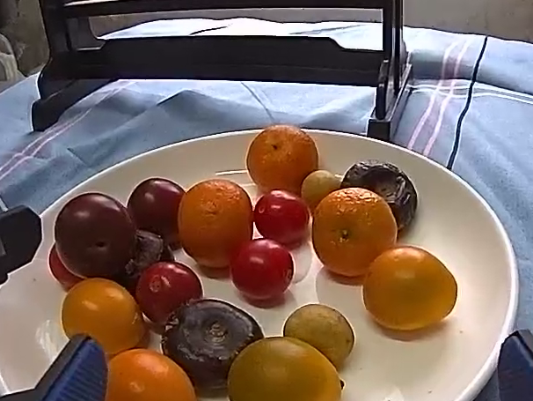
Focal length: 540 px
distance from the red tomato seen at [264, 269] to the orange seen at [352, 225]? Looks like 0.047 m.
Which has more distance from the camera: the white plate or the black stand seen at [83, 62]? My answer is the black stand.
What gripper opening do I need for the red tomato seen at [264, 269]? 0.030 m
